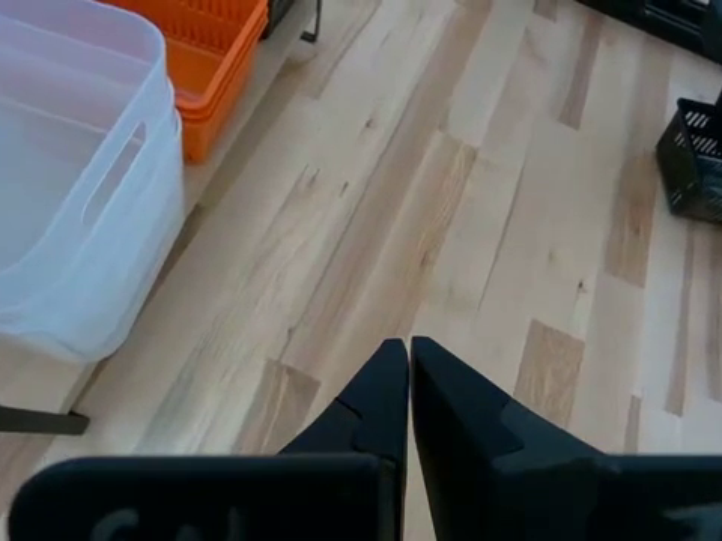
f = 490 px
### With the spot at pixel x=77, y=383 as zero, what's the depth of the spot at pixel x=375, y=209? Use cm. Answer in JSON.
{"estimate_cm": 11.5}

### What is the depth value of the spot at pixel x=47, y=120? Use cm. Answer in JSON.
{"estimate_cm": 30.9}

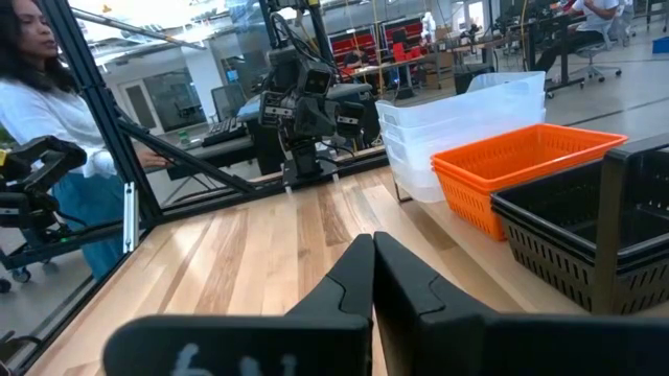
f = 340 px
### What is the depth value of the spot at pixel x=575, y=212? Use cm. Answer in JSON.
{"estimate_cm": 35.3}

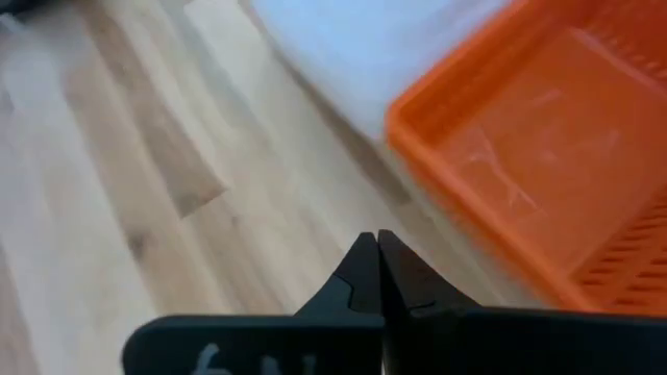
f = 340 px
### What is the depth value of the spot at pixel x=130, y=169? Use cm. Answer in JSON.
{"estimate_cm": 27.2}

